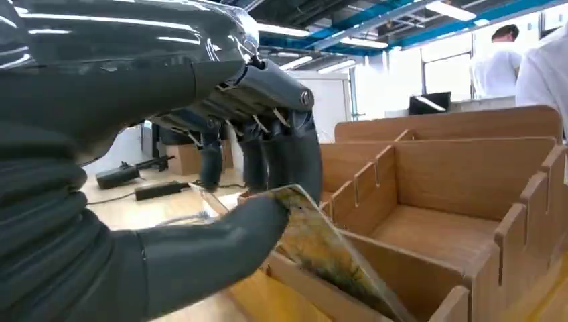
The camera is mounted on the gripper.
camera depth of the spot at <304, 78> (inches) ... 23
